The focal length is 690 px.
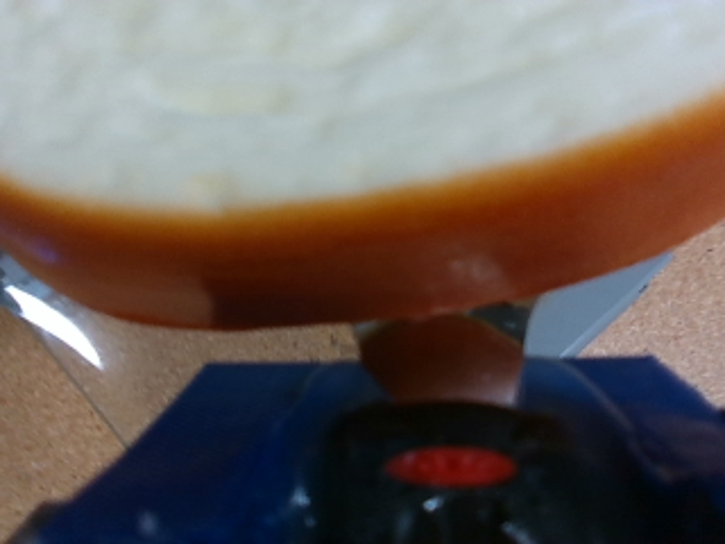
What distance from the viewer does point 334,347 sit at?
0.33 meters

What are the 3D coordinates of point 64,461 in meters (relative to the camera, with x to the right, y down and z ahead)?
(-0.142, 0.088, 0.321)

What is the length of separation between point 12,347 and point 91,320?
0.04m

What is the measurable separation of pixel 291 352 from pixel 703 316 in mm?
191

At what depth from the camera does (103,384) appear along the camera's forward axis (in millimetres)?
329

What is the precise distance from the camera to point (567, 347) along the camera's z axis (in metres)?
0.26

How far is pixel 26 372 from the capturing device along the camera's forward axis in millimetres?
334

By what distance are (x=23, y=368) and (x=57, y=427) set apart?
3.4 centimetres

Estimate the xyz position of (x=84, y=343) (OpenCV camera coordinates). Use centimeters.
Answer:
(-13.9, 3.5, 33.5)

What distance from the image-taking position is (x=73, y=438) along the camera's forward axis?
323 millimetres

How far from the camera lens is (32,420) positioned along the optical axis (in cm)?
32.7

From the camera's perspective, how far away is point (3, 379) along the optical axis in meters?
0.33

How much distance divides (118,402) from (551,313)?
20.2 centimetres

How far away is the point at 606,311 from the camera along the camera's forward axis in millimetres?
263

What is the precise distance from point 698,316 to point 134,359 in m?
0.26

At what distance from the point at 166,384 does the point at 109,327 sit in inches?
1.61

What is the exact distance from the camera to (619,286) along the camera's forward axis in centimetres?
26.6

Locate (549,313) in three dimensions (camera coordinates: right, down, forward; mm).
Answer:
(67, 16, 265)
